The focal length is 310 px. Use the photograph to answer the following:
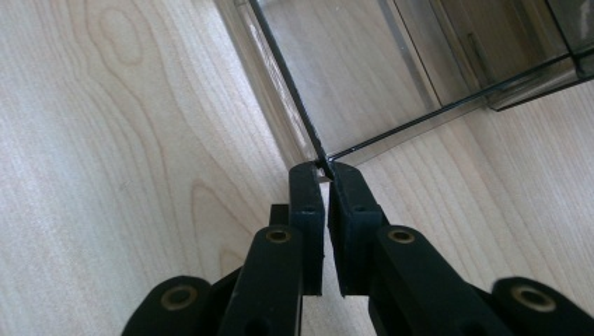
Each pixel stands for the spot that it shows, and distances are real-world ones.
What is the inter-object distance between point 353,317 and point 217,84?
0.11 meters

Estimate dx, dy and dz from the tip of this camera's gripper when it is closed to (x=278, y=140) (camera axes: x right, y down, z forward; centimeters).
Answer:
(-1.6, -2.0, 1.3)

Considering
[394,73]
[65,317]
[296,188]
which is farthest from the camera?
[394,73]

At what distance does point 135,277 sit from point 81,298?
19 mm

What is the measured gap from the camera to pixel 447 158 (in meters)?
0.14

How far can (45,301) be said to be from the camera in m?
0.11

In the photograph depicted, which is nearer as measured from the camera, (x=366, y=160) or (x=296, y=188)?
(x=296, y=188)

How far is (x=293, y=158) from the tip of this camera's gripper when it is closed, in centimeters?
2.0

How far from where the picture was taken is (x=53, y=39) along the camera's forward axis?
116mm

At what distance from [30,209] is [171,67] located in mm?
74

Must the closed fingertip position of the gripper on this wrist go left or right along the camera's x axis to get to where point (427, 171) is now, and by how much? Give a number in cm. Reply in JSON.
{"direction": "right", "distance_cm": 4.9}

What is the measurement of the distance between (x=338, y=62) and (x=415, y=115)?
0.04 meters

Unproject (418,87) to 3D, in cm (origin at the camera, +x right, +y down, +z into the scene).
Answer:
(5.5, -3.6, 13.6)

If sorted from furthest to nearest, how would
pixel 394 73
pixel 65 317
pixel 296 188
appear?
pixel 394 73 > pixel 65 317 > pixel 296 188

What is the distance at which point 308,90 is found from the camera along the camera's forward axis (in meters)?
0.13

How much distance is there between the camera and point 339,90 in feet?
0.43

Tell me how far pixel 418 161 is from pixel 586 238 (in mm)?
90

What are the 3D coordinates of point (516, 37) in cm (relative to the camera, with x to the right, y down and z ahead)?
(8.4, -5.0, 11.5)

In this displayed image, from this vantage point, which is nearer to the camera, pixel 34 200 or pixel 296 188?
pixel 296 188

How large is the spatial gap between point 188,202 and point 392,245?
82 mm

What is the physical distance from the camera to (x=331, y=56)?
13.1 cm

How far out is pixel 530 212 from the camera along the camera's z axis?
139 millimetres

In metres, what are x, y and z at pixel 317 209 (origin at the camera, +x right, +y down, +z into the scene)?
(0.005, 0.010, 0.077)

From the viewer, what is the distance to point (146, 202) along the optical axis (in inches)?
4.57

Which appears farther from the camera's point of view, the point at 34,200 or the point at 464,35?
the point at 464,35

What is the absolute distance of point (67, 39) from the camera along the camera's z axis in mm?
117

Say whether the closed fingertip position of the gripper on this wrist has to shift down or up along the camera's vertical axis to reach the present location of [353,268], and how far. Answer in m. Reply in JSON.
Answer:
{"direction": "down", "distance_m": 0.017}
